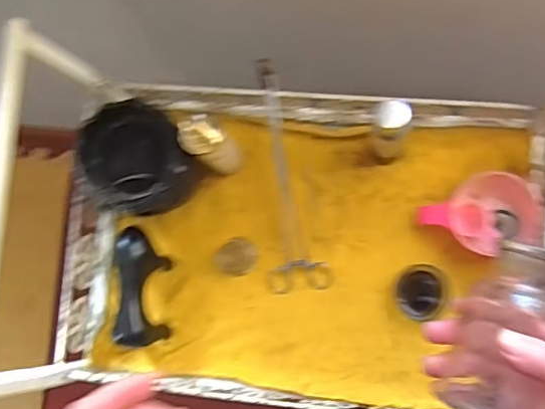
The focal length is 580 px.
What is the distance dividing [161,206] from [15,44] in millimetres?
194

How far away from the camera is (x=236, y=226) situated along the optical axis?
0.67 m

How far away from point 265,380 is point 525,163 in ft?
1.19

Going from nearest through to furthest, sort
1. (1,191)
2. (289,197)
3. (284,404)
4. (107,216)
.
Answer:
1. (1,191)
2. (284,404)
3. (289,197)
4. (107,216)

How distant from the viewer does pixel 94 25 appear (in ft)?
4.19

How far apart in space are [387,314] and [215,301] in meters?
0.20

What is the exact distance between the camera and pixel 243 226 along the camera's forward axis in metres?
0.67

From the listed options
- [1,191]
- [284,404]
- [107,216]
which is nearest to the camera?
[1,191]

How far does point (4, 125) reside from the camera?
1.707ft

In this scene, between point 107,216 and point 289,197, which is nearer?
point 289,197

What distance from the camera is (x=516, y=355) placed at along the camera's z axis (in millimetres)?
299

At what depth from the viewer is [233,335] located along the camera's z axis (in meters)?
0.65

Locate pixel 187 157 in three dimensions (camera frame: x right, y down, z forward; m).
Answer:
(-0.085, -0.046, 0.592)

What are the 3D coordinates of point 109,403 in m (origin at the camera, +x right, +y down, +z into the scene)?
(-0.086, 0.105, 0.303)

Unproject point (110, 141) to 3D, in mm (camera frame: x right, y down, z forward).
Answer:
(-165, -64, 612)

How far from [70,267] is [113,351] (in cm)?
10.9

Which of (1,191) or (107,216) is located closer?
(1,191)

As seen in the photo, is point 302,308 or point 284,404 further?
point 302,308

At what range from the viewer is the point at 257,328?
2.123 feet

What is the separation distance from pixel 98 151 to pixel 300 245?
0.23 metres

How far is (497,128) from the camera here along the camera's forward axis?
62.3 centimetres

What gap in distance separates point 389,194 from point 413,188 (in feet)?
0.09

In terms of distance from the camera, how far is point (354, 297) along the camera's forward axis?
0.64 m
